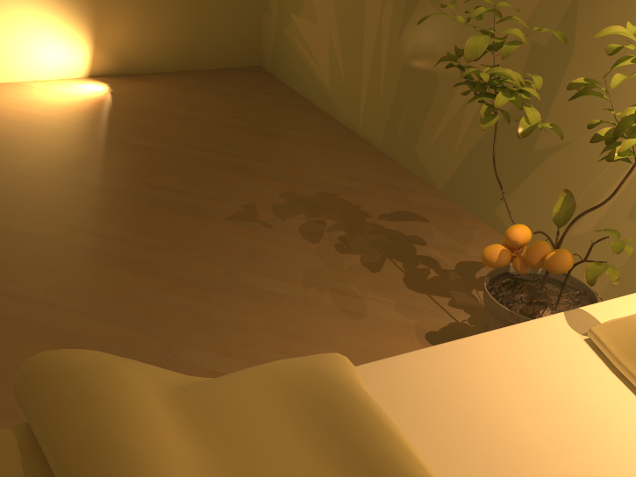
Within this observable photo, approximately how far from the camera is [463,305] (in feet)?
7.17

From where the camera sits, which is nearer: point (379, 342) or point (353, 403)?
point (353, 403)

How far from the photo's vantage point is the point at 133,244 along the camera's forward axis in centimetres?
233

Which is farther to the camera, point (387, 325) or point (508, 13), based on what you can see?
point (508, 13)

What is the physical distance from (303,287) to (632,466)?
1207mm

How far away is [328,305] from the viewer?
6.98ft

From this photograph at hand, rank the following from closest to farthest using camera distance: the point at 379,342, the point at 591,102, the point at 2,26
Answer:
the point at 379,342 < the point at 591,102 < the point at 2,26

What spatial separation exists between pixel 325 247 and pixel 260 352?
0.59m

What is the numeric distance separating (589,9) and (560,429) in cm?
138

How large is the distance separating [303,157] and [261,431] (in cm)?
207

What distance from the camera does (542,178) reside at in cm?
239

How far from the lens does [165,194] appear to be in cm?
265

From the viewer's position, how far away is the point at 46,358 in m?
1.11

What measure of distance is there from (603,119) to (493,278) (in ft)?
2.04

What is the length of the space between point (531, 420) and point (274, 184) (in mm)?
1749

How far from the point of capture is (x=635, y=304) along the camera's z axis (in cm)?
152

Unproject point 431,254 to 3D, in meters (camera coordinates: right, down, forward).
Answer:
(0.35, 0.05, 2.43)

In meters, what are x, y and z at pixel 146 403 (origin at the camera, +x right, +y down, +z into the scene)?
(-0.23, 0.22, 1.03)

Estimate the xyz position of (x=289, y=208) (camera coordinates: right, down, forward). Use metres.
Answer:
(-0.10, -0.10, 2.64)

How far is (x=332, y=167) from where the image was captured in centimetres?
298

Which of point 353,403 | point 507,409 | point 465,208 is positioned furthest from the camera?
point 465,208

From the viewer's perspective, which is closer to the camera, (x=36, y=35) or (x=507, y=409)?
(x=507, y=409)

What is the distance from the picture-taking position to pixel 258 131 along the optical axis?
3253 millimetres
